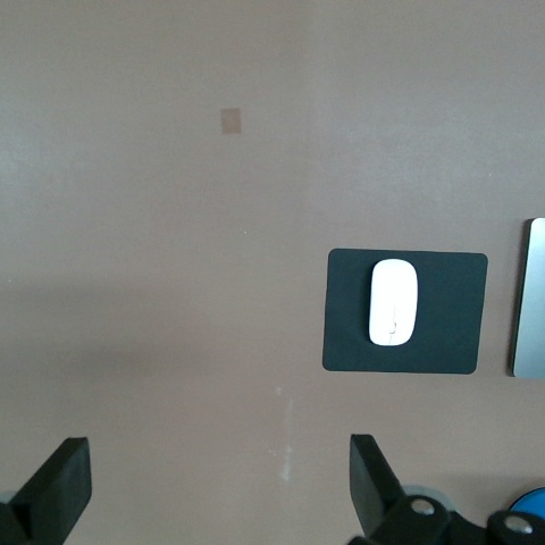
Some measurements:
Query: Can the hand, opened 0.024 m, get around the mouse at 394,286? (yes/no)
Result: no
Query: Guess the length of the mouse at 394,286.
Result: 11.1 cm
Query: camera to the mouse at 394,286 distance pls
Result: 55.0 cm
